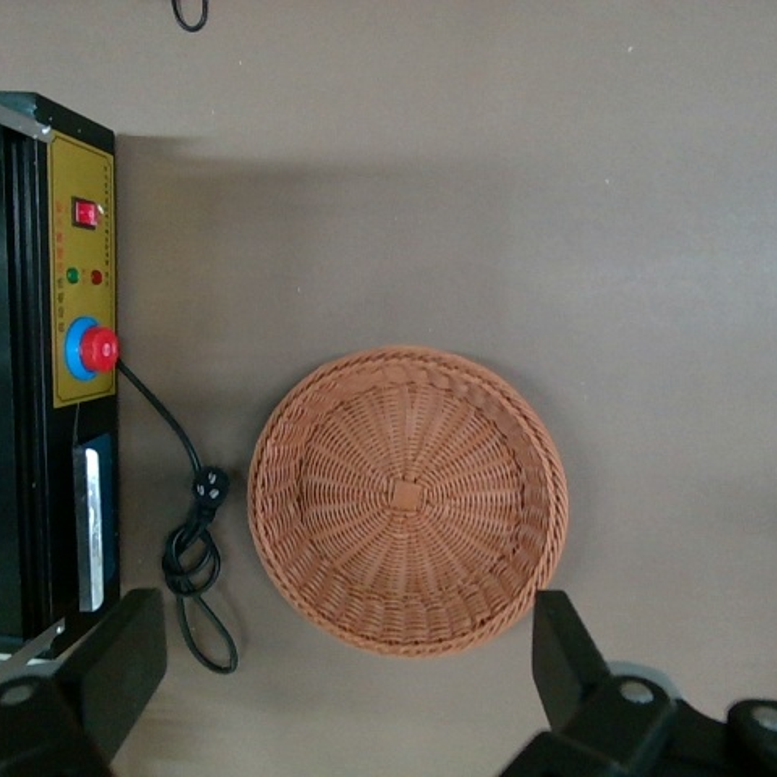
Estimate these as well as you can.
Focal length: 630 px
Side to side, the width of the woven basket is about 289 millimetres.
